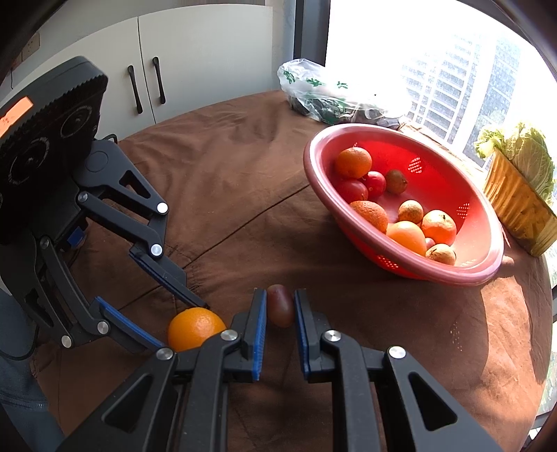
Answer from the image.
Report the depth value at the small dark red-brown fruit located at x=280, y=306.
11.6 cm
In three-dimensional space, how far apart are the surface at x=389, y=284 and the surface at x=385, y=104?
31.4 cm
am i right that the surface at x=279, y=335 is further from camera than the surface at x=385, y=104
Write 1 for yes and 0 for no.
0
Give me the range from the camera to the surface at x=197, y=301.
11.9 cm
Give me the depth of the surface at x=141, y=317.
12.3 cm
